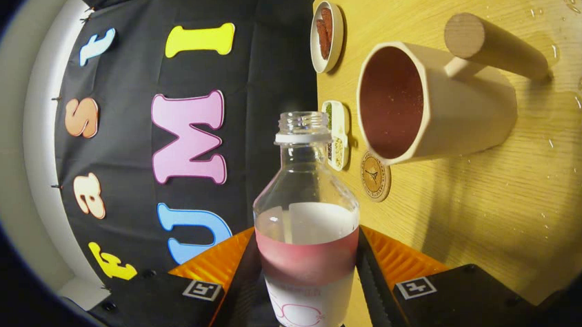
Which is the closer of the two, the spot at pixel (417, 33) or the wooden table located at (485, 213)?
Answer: the wooden table located at (485, 213)
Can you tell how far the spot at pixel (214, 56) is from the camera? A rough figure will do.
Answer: 737 mm
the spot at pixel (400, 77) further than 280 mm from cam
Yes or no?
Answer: no
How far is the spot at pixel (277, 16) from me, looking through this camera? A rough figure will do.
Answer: 738 mm
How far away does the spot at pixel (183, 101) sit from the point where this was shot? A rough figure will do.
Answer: 740 mm
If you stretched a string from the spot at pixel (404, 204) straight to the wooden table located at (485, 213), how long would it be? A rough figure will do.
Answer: 131 mm
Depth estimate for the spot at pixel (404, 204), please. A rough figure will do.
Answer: 270 mm
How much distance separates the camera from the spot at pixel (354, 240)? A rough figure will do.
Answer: 119 mm
